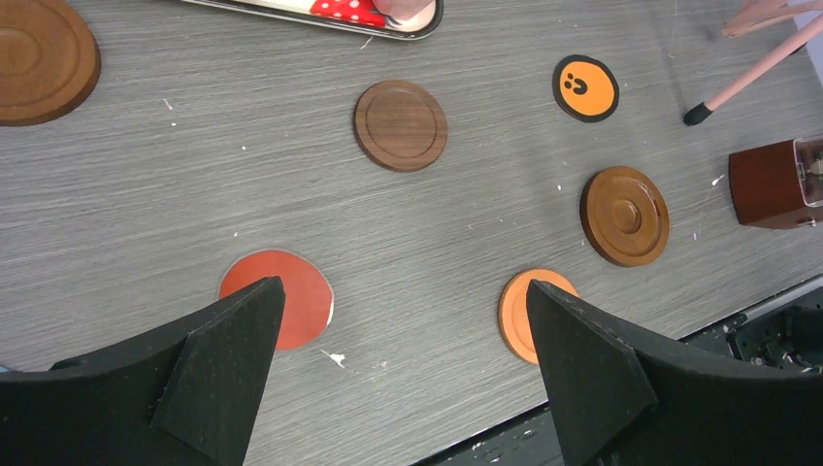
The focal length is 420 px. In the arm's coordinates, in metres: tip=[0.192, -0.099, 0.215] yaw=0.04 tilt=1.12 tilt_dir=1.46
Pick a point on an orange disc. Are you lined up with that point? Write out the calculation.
Orange disc: pixel (515, 329)
Going straight down, the gripper lands at: (332, 311)
Error right in the image: about 0.167 m
Error up in the image: about -0.015 m
Image right, in the arm's axes = (cos(yaw), sin(yaw)) = (cos(0.04), sin(0.04)) = (0.999, 0.040)
Image up, in the arm's axes = (-sin(yaw), cos(yaw)) = (-0.040, 0.999)
Move = error right * image right + error up * image up = 0.167 * (0.999, 0.040) + (-0.015) * (-0.040, 0.999) = (0.167, -0.008) m
Target = tip + move = (0.192, -0.099) + (0.167, -0.008) = (0.359, -0.107) m
Distance to move = sqrt(0.167^2 + (-0.008)^2) = 0.167 m
Lined up (within 0.02 m)? 0.167 >= 0.02, so no
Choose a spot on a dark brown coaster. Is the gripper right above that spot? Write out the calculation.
Dark brown coaster: pixel (624, 213)
Going straight down, the gripper lands at: (332, 311)
Error right in the image: about 0.304 m
Error up in the image: about 0.106 m
Image right, in the arm's axes = (cos(yaw), sin(yaw)) = (cos(0.04), sin(0.04)) = (0.999, 0.040)
Image up, in the arm's axes = (-sin(yaw), cos(yaw)) = (-0.040, 0.999)
Move = error right * image right + error up * image up = 0.304 * (0.999, 0.040) + 0.106 * (-0.040, 0.999) = (0.299, 0.118) m
Target = tip + move = (0.192, -0.099) + (0.299, 0.118) = (0.491, 0.019) m
Distance to move = sqrt(0.299^2 + 0.118^2) = 0.321 m
Lined up (within 0.02 m)? 0.321 >= 0.02, so no
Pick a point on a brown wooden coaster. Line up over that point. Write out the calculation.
Brown wooden coaster: pixel (401, 128)
Going straight down, the gripper lands at: (332, 311)
Error right in the image: about 0.056 m
Error up in the image: about 0.166 m
Image right, in the arm's axes = (cos(yaw), sin(yaw)) = (cos(0.04), sin(0.04)) = (0.999, 0.040)
Image up, in the arm's axes = (-sin(yaw), cos(yaw)) = (-0.040, 0.999)
Move = error right * image right + error up * image up = 0.056 * (0.999, 0.040) + 0.166 * (-0.040, 0.999) = (0.049, 0.168) m
Target = tip + move = (0.192, -0.099) + (0.049, 0.168) = (0.241, 0.069) m
Distance to move = sqrt(0.049^2 + 0.168^2) = 0.175 m
Lined up before the move (within 0.02 m)? 0.175 >= 0.02, so no
